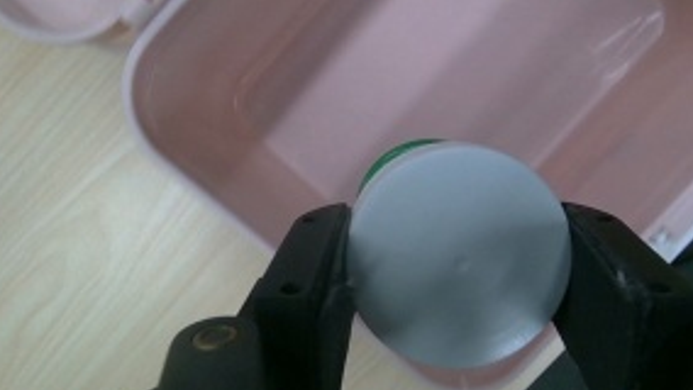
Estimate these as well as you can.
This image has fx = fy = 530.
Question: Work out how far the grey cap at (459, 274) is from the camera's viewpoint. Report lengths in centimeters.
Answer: 9.1 cm

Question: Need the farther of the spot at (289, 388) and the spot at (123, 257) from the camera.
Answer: the spot at (123, 257)

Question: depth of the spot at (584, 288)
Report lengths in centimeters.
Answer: 8.5 cm

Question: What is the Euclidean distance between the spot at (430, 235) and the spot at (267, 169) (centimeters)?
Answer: 18.9 cm

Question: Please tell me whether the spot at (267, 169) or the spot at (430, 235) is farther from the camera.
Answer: the spot at (267, 169)

